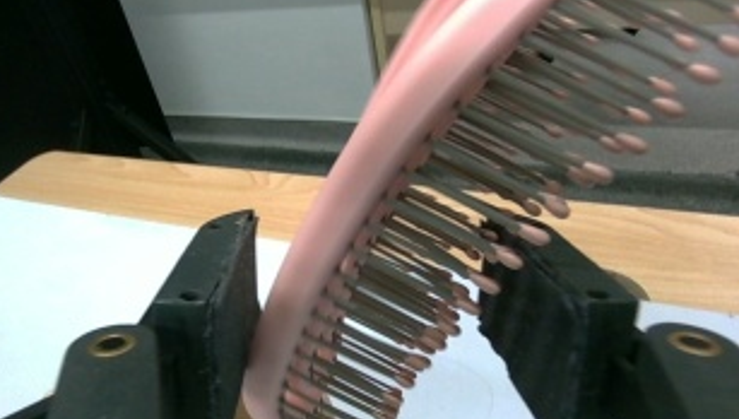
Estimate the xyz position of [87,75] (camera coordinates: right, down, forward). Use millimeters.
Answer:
(-746, -355, 1330)

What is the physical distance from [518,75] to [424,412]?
0.644ft

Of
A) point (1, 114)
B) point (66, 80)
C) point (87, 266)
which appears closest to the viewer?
point (87, 266)

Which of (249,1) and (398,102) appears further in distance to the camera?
(249,1)

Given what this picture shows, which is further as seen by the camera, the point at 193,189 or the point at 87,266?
the point at 193,189

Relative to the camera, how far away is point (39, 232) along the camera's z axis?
0.39 metres

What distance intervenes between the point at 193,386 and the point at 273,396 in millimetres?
23

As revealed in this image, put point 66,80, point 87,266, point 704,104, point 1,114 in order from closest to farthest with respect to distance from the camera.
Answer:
point 87,266 → point 1,114 → point 66,80 → point 704,104

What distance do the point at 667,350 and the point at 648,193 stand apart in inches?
53.25

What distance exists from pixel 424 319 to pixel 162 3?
63.33 inches

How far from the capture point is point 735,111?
145.9cm

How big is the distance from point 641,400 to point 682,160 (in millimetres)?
1481

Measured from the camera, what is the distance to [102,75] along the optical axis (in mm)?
1378

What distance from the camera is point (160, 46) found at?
61.11 inches

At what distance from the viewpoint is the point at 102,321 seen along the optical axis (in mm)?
308

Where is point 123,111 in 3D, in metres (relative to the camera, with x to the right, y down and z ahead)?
(-0.695, -0.276, 1.430)

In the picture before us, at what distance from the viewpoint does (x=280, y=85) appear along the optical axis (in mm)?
1506

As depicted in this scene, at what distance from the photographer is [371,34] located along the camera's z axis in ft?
4.37

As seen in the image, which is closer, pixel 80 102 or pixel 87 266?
pixel 87 266

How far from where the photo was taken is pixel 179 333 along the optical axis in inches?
2.83

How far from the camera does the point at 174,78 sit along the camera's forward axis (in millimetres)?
1613

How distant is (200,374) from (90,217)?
0.38 m

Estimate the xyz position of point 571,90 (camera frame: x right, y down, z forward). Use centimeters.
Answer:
(3.0, -1.8, 8.0)
